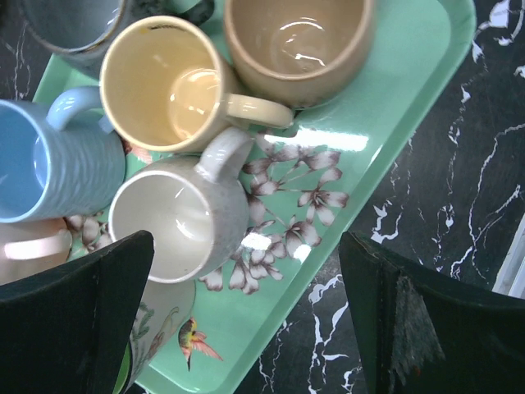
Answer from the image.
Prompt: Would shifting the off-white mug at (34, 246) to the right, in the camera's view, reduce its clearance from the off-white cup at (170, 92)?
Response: yes

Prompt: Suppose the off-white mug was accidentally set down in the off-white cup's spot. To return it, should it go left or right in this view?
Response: left

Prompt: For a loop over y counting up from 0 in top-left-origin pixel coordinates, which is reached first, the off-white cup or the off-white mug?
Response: the off-white cup

